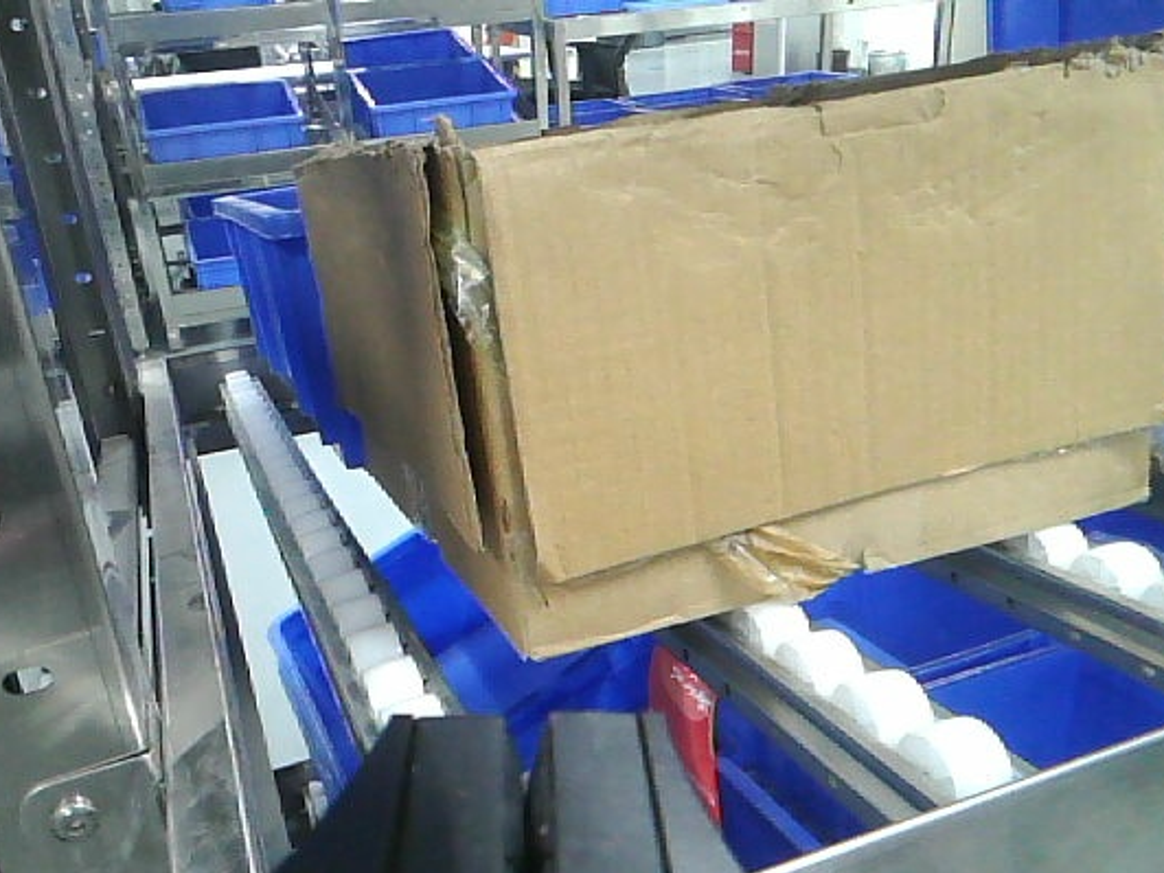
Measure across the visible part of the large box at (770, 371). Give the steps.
Real size ≈ 18.9 cm
Edge pixels: (737, 104), (799, 596)
Apparent size = √((799 - 737)² + (596 - 104)²) = 496 px
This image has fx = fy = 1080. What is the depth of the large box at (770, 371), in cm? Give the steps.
Distance = focal length × real size / apparent size = 1080 × 18.9 / 496 = 41.2 cm
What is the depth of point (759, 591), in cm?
43.1
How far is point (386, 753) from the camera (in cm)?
10.0
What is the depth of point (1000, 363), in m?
0.437
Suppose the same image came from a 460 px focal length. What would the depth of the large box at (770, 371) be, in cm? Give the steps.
Distance = focal length × real size / apparent size = 460 × 18.9 / 496 = 17.5 cm
